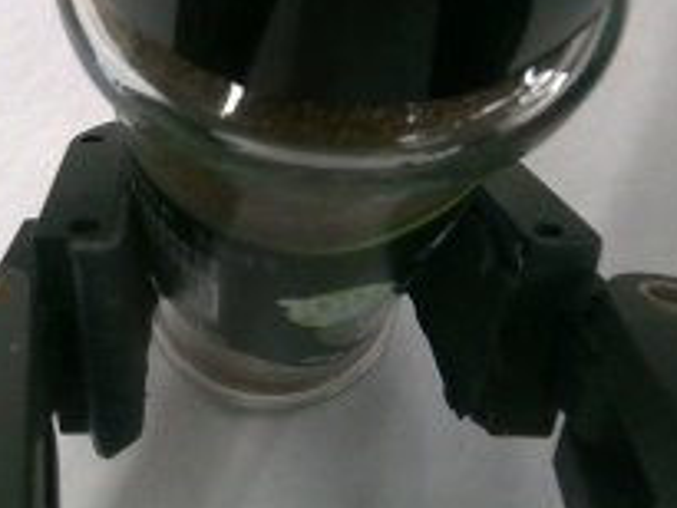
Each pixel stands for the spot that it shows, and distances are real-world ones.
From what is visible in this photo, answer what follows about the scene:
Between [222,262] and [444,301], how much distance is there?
0.03 m

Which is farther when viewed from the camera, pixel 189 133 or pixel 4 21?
pixel 4 21

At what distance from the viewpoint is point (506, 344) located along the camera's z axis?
0.222 feet

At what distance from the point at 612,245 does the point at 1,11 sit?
0.418 feet

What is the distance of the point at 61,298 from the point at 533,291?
0.137 ft

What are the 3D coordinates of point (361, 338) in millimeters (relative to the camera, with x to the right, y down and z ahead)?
(2, 10, 86)

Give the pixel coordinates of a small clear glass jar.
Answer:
(279,235)

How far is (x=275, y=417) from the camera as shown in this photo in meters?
0.12

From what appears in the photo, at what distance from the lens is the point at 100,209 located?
0.213 ft

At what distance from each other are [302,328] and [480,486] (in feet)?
0.19

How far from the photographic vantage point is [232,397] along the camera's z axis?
111 mm

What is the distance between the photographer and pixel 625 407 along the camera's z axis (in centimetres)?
5.2

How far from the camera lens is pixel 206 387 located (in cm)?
11.2

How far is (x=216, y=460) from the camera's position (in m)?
0.11

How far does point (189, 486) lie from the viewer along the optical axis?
4.29 inches

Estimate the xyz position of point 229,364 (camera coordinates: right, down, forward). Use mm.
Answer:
(-14, 14, 88)

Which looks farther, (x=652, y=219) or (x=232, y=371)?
(x=652, y=219)

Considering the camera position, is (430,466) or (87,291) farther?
(430,466)
